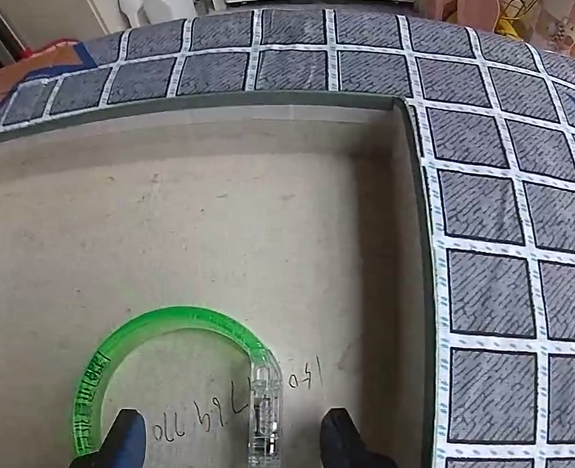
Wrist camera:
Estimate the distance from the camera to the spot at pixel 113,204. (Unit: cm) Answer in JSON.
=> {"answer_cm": 17.8}
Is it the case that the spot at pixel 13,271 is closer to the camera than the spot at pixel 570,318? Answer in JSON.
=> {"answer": false}
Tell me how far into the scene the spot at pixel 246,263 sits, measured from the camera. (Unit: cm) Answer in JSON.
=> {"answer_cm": 15.8}
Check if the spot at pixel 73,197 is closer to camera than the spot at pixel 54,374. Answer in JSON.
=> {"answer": false}
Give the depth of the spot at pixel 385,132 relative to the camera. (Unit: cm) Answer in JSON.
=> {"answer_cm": 16.3}
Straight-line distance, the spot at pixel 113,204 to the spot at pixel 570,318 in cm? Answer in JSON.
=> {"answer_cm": 20.5}
